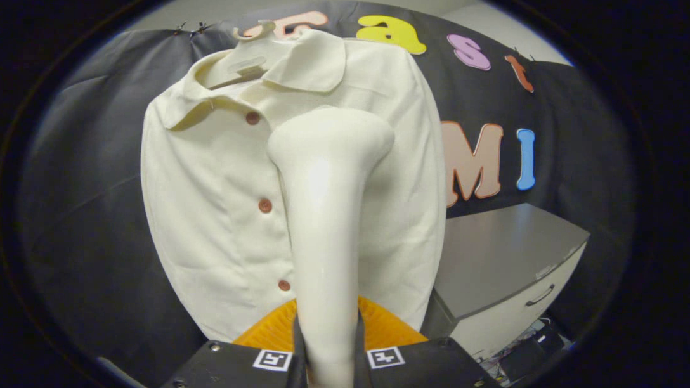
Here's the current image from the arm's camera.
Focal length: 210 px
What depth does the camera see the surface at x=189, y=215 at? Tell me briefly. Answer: About 0.190 metres from the camera.
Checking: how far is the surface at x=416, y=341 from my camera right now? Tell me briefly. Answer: 0.068 metres, roughly.
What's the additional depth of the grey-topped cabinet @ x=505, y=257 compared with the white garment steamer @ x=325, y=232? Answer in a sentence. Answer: That's about 0.205 metres.
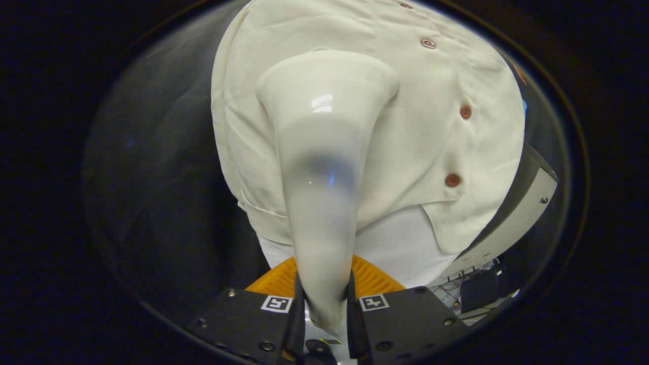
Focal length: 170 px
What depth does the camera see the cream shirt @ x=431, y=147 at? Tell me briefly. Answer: About 0.118 metres from the camera.
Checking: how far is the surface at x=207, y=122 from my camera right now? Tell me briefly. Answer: 0.229 metres, roughly.
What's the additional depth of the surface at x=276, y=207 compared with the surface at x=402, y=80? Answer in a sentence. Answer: That's about 0.076 metres.
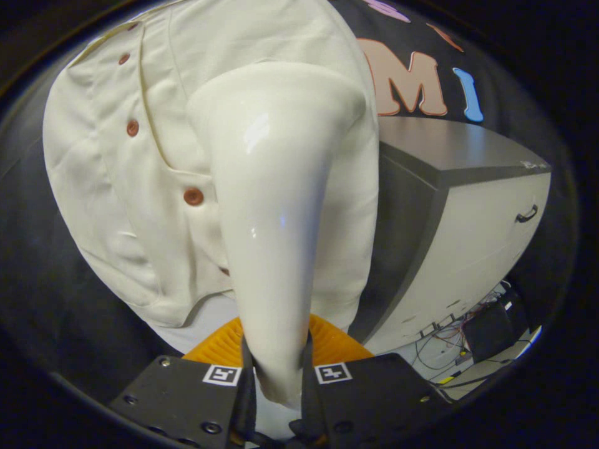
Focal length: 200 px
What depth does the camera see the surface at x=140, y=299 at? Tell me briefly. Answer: About 0.192 metres from the camera.
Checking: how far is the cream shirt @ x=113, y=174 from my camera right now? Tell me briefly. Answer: 0.117 metres, roughly.
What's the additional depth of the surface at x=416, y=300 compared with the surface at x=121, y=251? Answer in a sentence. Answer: That's about 0.072 metres.
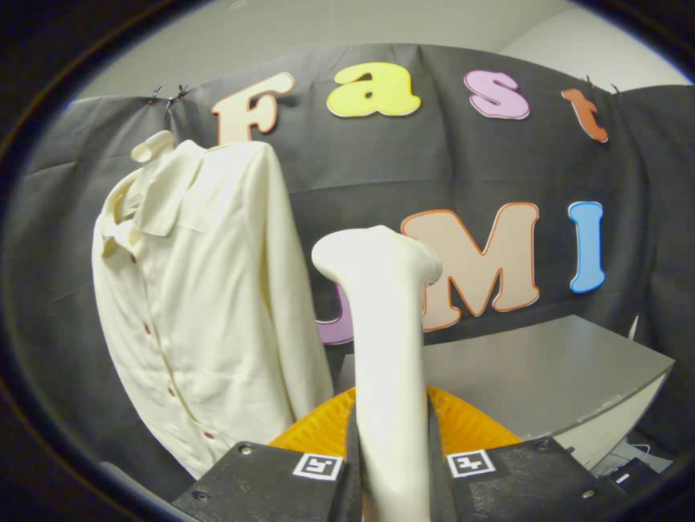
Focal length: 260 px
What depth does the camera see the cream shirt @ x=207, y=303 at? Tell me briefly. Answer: About 0.238 metres from the camera.
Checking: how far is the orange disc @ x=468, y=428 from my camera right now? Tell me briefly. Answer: 0.077 metres, roughly.
